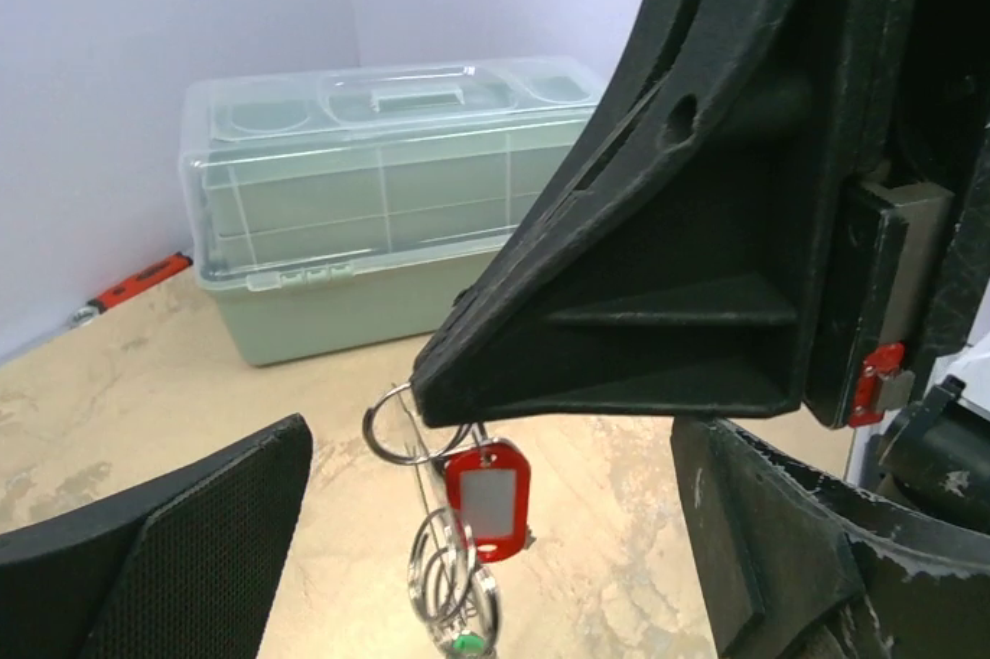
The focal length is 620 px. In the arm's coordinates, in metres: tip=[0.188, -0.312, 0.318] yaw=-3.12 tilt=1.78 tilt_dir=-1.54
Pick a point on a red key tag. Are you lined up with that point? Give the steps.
Red key tag: at (487, 472)
Where the gripper would land if lowered straight down: (500, 419)
Gap right in the image ≈ -0.003 m
Gap up in the image ≈ -0.006 m
Image right, in the arm's axes = (cos(yaw), sin(yaw)) = (cos(-3.12), sin(-3.12)) = (-1.000, -0.022)
Image up, in the arm's axes = (-sin(yaw), cos(yaw)) = (0.022, -1.000)
Move = gap right × image right + gap up × image up = -0.003 × (-1.000, -0.022) + (-0.006) × (0.022, -1.000) = (0.003, 0.006) m
Goal = tip + move = (0.188, -0.312) + (0.003, 0.006) = (0.191, -0.306) m
Length of the move = √(0.003² + 0.006²) = 0.007 m
Lined up (within 0.02 m)? 0.007 < 0.02, so yes
